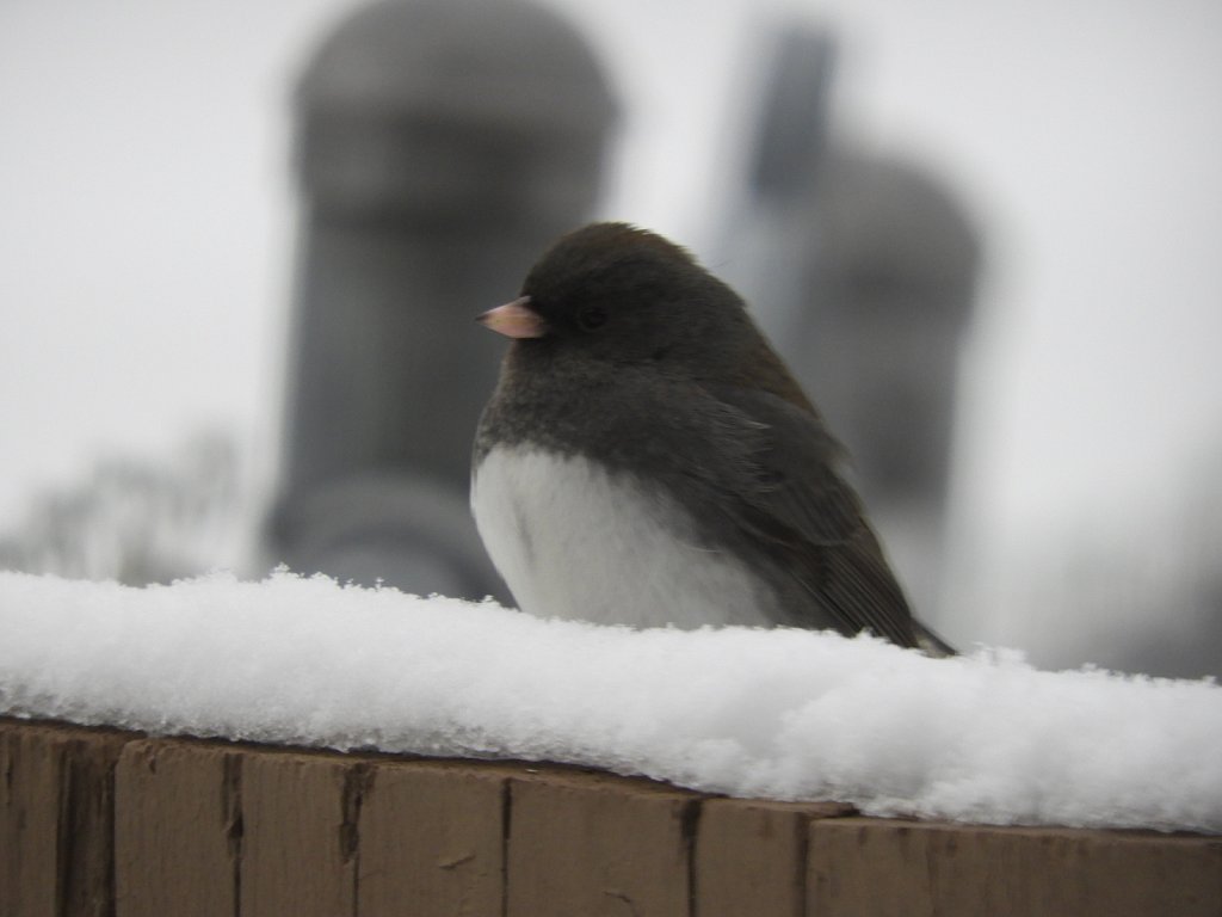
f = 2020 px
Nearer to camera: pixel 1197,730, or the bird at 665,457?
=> Pixel 1197,730
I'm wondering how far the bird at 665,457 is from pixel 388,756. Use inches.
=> 4.9 inches
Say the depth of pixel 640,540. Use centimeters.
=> 35.2 centimeters
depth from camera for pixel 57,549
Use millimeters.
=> 486 millimeters
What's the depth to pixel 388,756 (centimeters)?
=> 24.9 centimeters
